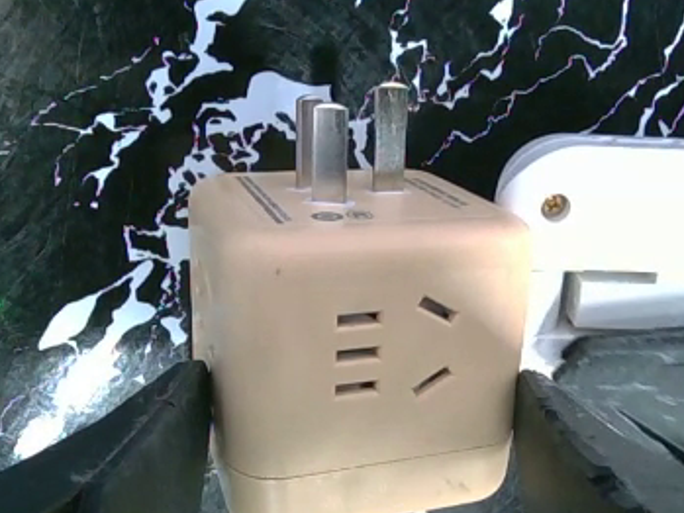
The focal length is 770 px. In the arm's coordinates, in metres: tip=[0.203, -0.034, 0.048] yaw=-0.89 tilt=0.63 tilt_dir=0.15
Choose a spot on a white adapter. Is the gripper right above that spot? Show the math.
White adapter: at (657, 230)
Going straight down, the gripper lands at: (365, 394)
Offset right in the picture ≈ 0.060 m
Offset up in the picture ≈ 0.030 m
Picture right, in the arm's axes = (cos(yaw), sin(yaw)) = (cos(-0.89), sin(-0.89)) = (0.629, -0.777)
Picture up, in the arm's axes = (-sin(yaw), cos(yaw)) = (0.777, 0.629)
Move = offset right × picture right + offset up × picture up = 0.060 × (0.629, -0.777) + 0.030 × (0.777, 0.629) = (0.061, -0.028) m
Target = tip + move = (0.203, -0.034) + (0.061, -0.028) = (0.264, -0.062) m
Distance to move = √(0.061² + (-0.028)²) = 0.067 m
Lined up (within 0.02 m)? 0.067 ≥ 0.02, so no
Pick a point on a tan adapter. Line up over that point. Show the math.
Tan adapter: at (361, 296)
Going straight down, the gripper lands at: (365, 394)
Offset right in the picture ≈ -0.006 m
Offset up in the picture ≈ 0.026 m
Picture right, in the arm's axes = (cos(yaw), sin(yaw)) = (cos(-0.89), sin(-0.89)) = (0.629, -0.777)
Picture up, in the arm's axes = (-sin(yaw), cos(yaw)) = (0.777, 0.629)
Move = offset right × picture right + offset up × picture up = -0.006 × (0.629, -0.777) + 0.026 × (0.777, 0.629) = (0.016, 0.021) m
Target = tip + move = (0.203, -0.034) + (0.016, 0.021) = (0.219, -0.013) m
Distance to move = √(0.016² + 0.021²) = 0.026 m
Lined up to begin with (within 0.02 m)? 0.026 ≥ 0.02, so no
